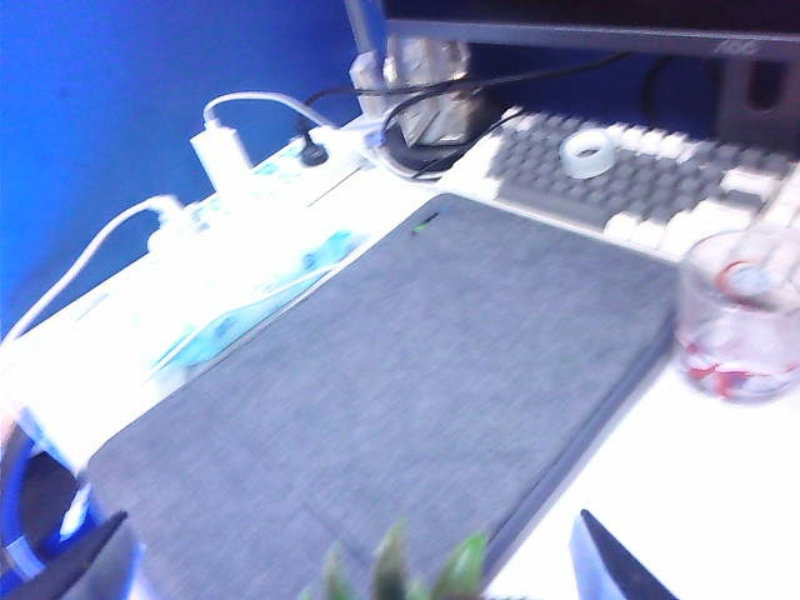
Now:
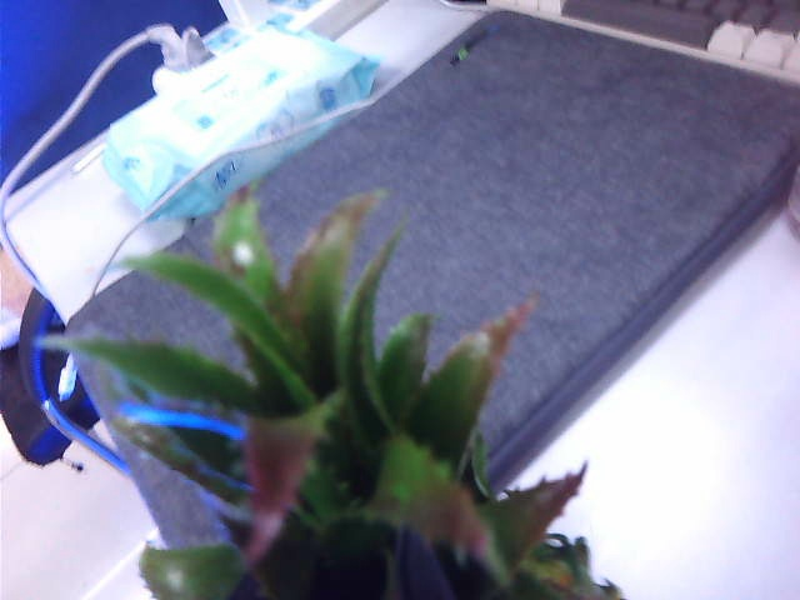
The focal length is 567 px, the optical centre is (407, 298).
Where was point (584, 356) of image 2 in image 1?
[531, 481]
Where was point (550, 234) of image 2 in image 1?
[498, 379]
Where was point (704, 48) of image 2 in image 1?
[601, 232]
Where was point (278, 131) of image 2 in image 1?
[267, 290]
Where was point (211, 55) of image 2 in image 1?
[207, 226]
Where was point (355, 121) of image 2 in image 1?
[333, 281]
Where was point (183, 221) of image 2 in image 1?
[183, 369]
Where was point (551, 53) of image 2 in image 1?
[489, 231]
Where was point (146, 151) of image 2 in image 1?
[153, 310]
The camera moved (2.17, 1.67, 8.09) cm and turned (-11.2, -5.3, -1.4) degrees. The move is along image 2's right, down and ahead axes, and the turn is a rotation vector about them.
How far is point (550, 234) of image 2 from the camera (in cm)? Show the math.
In image 1: (498, 379)
Lens distortion: small
Corrected for the turn = (498, 379) rotated by (11.2, 5.3, 1.4) degrees = (551, 271)
Parallax in y = 271 − 234 = 37 px
Pixels from centre = 271 − 298 = -27 px
Depth = (focal length × move down − pixels from centre × move ahead) ÷ parallax = (567 × 1.67 − (-27) × 8.09) ÷ 37 = (946.89 − (-218.43)) ÷ 37 = 1165.32 ÷ 37 = 31.5 cm
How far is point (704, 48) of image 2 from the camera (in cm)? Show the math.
In image 1: (601, 232)
Lens distortion: small
Corrected for the turn = (601, 232) rotated by (11.2, 5.3, 1.4) degrees = (675, 117)
Parallax in y = 117 − 48 = 69 px
Pixels from centre = 117 − 298 = -181 px
Depth = (focal length × move down − pixels from centre × move ahead) ÷ parallax = (567 × 1.67 − (-181) × 8.09) ÷ 69 = (946.89 − (-1464.29)) ÷ 69 = 2411.18 ÷ 69 = 34.9 cm
